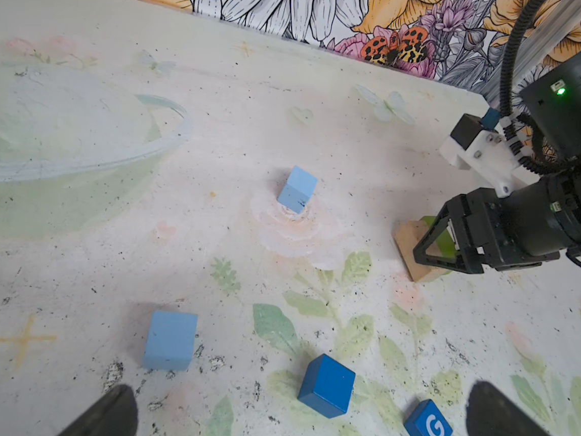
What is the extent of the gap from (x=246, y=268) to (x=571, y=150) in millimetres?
269

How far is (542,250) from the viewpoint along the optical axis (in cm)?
28.0

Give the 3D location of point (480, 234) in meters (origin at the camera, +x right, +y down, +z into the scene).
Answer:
(0.167, 0.013, 0.293)

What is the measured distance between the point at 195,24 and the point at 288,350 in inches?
17.38

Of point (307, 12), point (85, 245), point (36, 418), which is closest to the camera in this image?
point (36, 418)

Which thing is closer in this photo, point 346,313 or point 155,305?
point 155,305

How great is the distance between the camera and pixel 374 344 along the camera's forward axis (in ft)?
1.068

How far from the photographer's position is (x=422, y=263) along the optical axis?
0.360 meters

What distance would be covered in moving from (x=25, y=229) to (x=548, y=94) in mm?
392

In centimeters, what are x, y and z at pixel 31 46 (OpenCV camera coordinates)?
(-26.9, -16.7, 36.4)

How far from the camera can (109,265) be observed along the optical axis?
277mm

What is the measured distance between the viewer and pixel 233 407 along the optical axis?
0.255 m

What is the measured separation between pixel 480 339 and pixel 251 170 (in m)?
0.311

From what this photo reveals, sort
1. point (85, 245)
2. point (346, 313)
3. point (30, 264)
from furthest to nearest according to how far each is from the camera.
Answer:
point (346, 313) → point (85, 245) → point (30, 264)

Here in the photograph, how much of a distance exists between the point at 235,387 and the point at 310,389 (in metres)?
0.057

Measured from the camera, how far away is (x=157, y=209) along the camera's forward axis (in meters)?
0.317

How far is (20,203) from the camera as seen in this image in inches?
10.94

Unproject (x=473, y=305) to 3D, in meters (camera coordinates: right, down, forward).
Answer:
(0.219, 0.097, 0.400)

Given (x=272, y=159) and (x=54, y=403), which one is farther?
(x=272, y=159)

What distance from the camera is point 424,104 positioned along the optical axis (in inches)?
24.95

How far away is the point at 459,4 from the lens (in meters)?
0.626

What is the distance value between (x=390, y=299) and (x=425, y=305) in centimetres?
4.7

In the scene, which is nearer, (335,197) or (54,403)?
(54,403)
